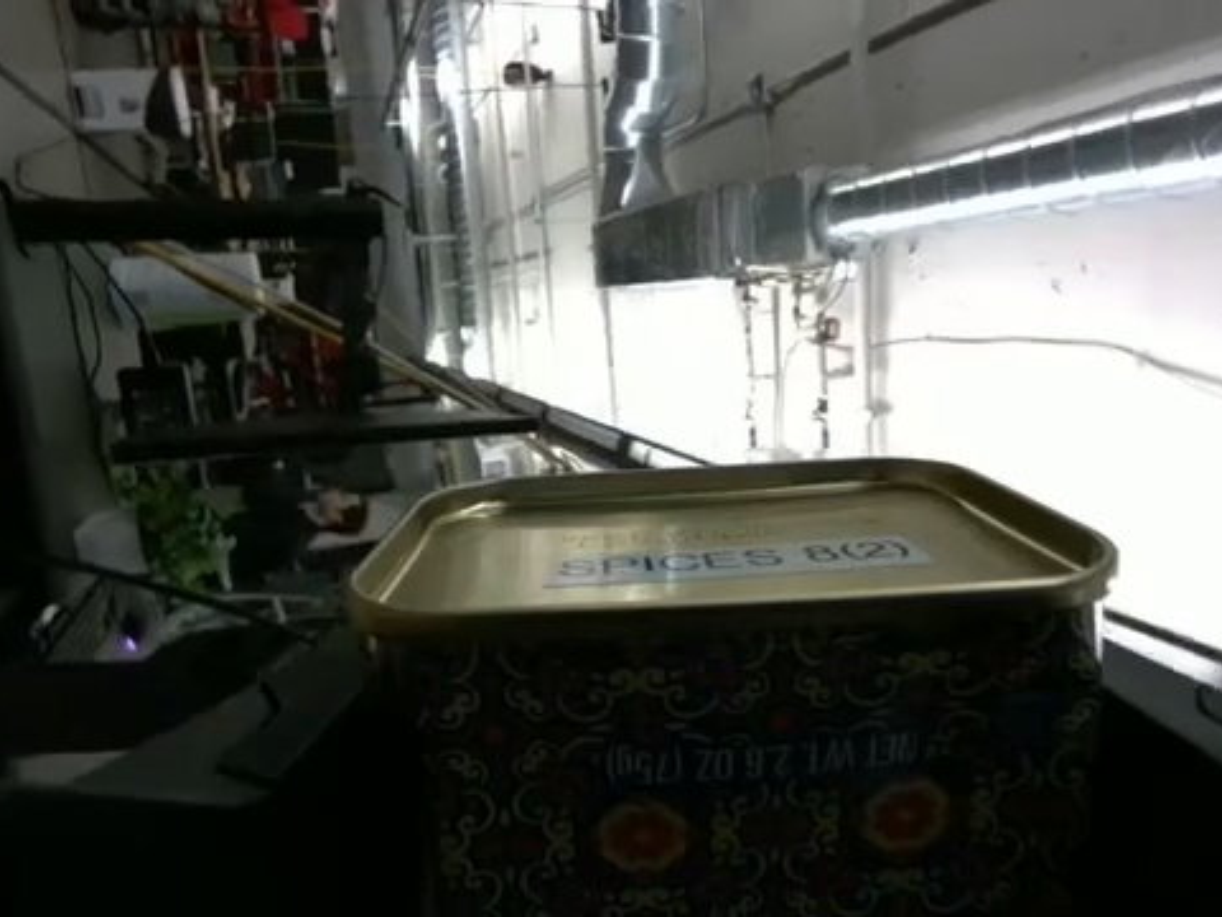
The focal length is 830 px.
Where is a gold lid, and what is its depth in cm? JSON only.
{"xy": [525, 551], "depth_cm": 8.8}
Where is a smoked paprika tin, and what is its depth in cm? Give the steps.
Position in the image: (739, 666)
Edges: (398, 689), (1099, 685)
Span in pixels = √((1099 - 398)² + (689 - 685)²) = 701 px
Real span ≈ 6.0 cm
Distance = focal length · real span / span in pixels = 830 · 6.0 / 701 = 7.1 cm
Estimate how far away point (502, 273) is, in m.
5.842
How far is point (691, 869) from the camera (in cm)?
7.0
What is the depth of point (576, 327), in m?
4.926
